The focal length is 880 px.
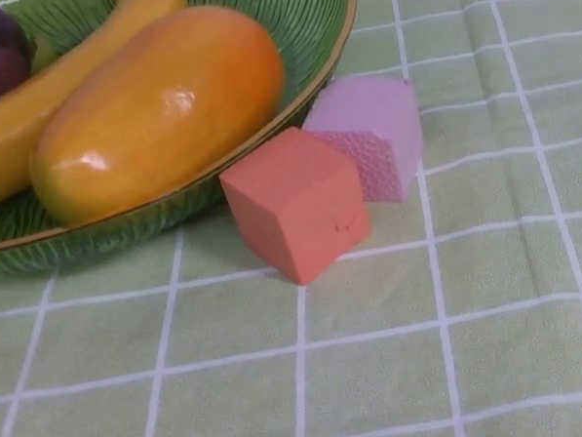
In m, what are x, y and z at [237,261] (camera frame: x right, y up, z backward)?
(-0.020, -0.016, -0.334)

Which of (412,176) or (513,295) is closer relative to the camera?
(513,295)

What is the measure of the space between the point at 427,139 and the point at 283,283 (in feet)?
0.298

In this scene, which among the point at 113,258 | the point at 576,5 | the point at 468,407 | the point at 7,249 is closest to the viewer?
the point at 468,407

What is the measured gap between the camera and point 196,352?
30.5 centimetres

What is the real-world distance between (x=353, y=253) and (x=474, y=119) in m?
0.086

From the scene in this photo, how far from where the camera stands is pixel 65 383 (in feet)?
1.019

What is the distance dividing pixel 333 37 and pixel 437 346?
0.514 feet

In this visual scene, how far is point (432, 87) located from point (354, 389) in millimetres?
163

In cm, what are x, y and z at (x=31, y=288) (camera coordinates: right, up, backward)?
(-9.7, -2.6, -35.1)

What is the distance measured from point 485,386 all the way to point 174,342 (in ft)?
0.361

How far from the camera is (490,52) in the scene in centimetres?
39.7

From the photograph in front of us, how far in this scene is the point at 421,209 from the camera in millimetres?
329

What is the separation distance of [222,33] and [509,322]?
0.157m

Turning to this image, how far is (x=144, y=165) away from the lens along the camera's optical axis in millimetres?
316

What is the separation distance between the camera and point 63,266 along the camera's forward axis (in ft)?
1.166

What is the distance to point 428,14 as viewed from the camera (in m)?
0.434

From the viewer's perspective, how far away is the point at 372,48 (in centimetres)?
42.4

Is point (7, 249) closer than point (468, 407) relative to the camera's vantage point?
No

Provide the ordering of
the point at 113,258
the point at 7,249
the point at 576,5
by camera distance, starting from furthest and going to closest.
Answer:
the point at 576,5 → the point at 113,258 → the point at 7,249

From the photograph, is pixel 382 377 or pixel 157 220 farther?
pixel 157 220

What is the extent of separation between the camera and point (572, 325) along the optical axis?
270 millimetres

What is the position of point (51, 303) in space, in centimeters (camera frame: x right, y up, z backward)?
(-8.7, -3.2, -34.2)
